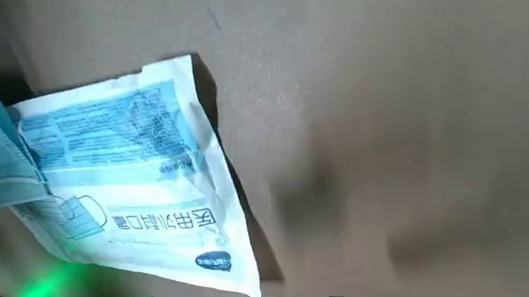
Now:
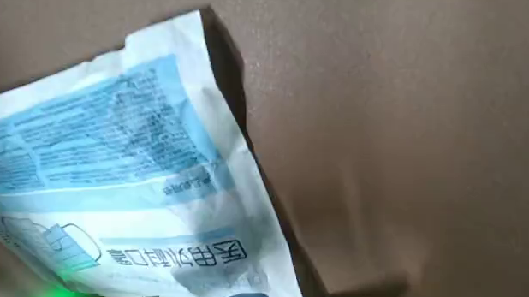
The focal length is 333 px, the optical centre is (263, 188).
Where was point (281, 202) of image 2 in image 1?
[240, 181]
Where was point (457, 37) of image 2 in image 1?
[330, 85]
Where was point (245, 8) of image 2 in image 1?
[218, 57]
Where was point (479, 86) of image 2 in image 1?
[344, 112]
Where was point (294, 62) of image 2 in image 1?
[246, 91]
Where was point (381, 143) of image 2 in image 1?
[297, 143]
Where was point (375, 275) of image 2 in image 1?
[302, 235]
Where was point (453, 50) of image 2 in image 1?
[329, 91]
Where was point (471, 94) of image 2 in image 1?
[341, 116]
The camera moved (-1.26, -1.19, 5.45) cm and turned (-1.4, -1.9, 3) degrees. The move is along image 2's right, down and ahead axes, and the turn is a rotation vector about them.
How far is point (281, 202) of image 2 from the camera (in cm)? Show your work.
Same point in image 1: (240, 181)
Lens distortion: small
Without the rotation = (240, 181) rotated by (1.4, 1.9, -3) degrees = (251, 174)
Shift in x = 251 - 281 = -30 px
Pixels from centre = 251 - 263 = -12 px
Depth = (focal length * move right - pixels from centre * move ahead) / shift = (333 * (-1.26) - (-12) * 5.45) / (-30) = (-419.58 - (-65.4)) / (-30) = -354.18 / (-30) = 11.8 cm
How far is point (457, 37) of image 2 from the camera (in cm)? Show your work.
Same point in image 1: (330, 85)
Lens distortion: small
Without the rotation = (330, 85) rotated by (1.4, 1.9, -3) degrees = (336, 72)
Shift in x = 336 - 457 = -121 px
Pixels from centre = 336 - 263 = 73 px
Depth = (focal length * move right - pixels from centre * move ahead) / shift = (333 * (-1.26) - 73 * 5.45) / (-121) = (-419.58 - 397.85) / (-121) = -817.43 / (-121) = 6.8 cm
